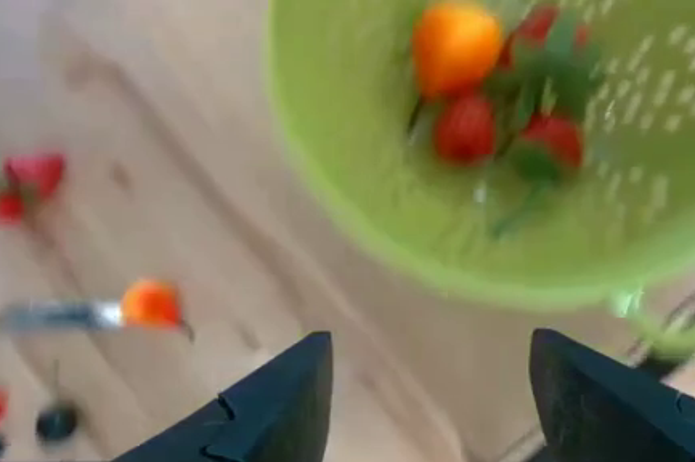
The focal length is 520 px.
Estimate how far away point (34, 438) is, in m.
0.35
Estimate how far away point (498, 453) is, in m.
0.35
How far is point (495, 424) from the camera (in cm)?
35.0
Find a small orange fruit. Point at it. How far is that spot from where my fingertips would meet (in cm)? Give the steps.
Where the fingertips would meet: at (443, 360), depth: about 10.9 cm
Small orange fruit: at (458, 32), depth: about 17.7 cm
Forward = object depth - fingertip depth = 17.7 - 10.9 = 6.8 cm
Right of the fingertips: about 1.2 cm
Down from the fingertips: about -10.0 cm
Distance = sqrt(forward^2 + right^2 + down^2) = sqrt(6.8^2 + 1.2^2 + (-10.0)^2) = 12.2 cm
